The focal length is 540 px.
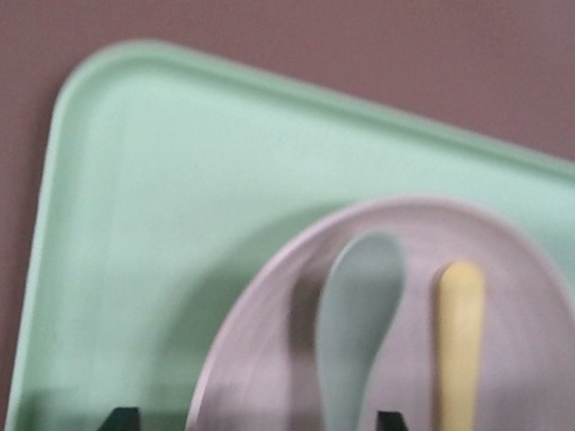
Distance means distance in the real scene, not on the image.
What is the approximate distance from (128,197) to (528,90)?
211 millimetres

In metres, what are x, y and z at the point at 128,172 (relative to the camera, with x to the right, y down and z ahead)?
(-0.057, -0.015, 0.193)

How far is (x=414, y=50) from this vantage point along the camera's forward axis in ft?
0.83

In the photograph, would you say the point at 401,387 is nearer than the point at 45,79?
No

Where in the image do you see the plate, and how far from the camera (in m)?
(536,369), 0.249 m

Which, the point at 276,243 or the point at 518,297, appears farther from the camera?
the point at 518,297

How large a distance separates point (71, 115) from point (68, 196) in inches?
1.06

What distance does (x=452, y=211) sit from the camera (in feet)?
0.71

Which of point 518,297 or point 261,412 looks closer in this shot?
point 261,412

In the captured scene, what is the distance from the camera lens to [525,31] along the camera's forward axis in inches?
11.16

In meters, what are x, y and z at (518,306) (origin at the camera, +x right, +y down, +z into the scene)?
(0.107, 0.042, 0.244)

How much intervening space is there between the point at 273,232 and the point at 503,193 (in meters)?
0.12

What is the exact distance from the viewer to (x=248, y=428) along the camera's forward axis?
0.19 meters

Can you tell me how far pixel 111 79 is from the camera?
191mm

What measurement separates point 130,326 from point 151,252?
1.06 inches

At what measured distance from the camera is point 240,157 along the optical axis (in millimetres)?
210

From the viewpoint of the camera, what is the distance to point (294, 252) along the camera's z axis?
0.19 metres

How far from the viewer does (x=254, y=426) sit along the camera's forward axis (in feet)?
0.63
